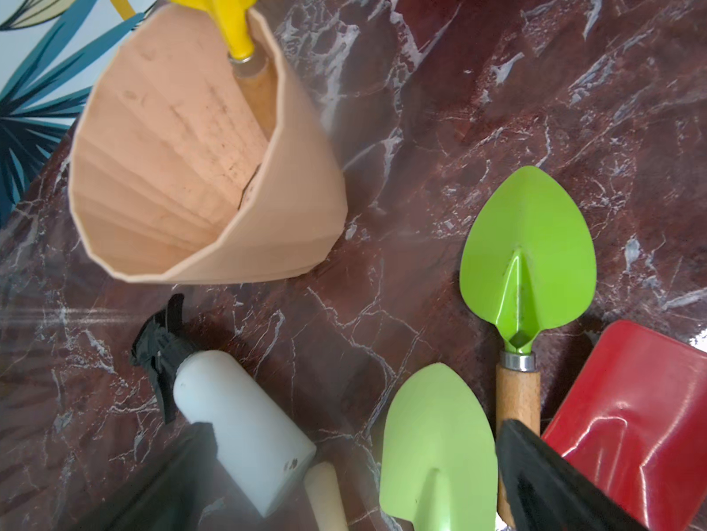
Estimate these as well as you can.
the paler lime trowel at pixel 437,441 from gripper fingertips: 13 centimeters.
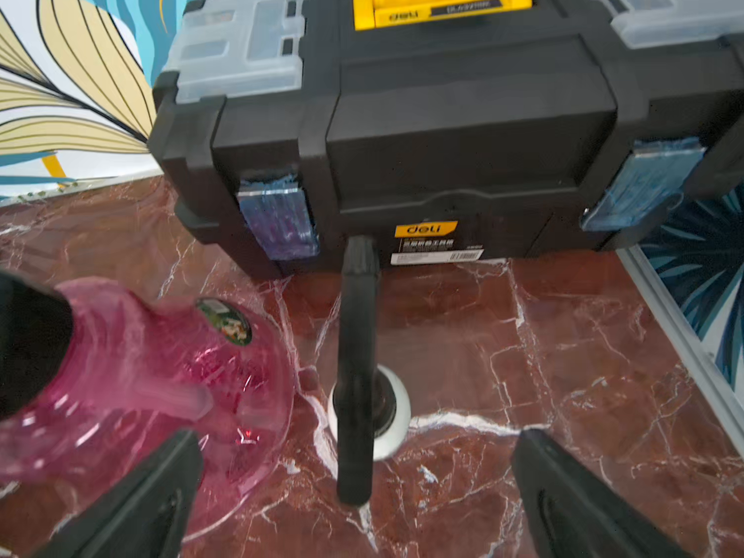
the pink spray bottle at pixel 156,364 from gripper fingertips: 11 centimeters.
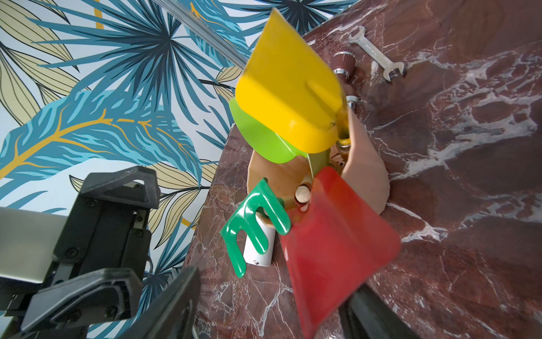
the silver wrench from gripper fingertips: 34 centimeters.
